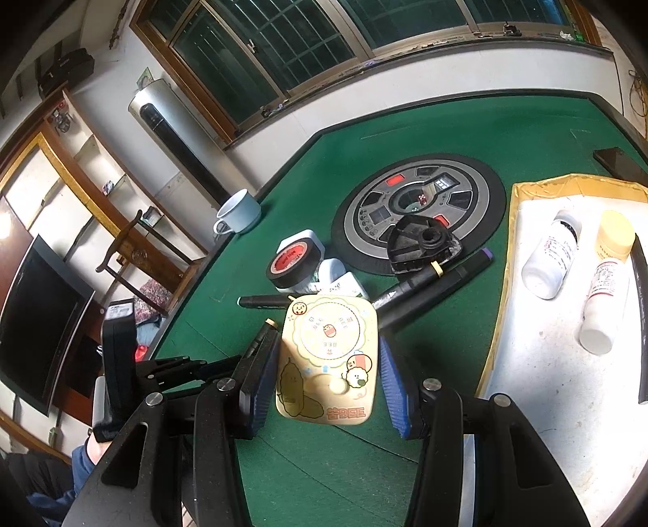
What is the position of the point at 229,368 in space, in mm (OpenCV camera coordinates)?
(-99, 97, 233)

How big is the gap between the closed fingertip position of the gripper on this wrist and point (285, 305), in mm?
143

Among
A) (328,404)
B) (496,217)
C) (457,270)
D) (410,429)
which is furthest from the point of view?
(496,217)

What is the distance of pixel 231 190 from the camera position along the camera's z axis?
5.624 feet

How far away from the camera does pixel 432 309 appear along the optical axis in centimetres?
18.4

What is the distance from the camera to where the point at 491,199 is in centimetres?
21.2

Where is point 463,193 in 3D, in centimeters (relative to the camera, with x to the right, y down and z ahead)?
(15.4, -9.0, 23.8)

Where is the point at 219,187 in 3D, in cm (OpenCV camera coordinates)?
(-77.0, -63.5, 162.8)

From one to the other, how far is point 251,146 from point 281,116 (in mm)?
413

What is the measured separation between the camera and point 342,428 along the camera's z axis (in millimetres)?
160

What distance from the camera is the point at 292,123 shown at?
4.571ft

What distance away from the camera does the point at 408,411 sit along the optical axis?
6.5 centimetres

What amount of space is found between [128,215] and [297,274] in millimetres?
1922

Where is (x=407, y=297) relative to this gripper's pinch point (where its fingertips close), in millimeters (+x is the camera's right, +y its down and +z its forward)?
(62, -19, 55)

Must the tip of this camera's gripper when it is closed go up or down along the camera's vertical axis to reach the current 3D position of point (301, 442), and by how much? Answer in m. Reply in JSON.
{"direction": "down", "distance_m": 0.098}

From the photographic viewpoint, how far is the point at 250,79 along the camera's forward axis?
1296mm

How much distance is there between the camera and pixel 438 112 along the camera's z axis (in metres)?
0.412

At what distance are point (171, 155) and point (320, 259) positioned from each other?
5.843 feet

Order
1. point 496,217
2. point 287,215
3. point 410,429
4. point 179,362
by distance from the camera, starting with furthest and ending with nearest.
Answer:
point 287,215 → point 179,362 → point 496,217 → point 410,429

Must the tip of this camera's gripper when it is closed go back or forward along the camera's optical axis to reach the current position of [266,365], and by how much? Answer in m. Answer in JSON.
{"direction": "back", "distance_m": 0.042}

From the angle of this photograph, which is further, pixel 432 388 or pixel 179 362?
pixel 179 362

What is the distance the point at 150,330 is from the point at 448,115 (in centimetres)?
177.2

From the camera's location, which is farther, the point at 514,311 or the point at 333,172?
the point at 333,172

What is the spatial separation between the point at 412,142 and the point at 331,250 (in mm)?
261

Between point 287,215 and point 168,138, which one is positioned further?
point 168,138

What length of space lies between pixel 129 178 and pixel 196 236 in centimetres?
74.1

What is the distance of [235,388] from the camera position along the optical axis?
0.073 meters
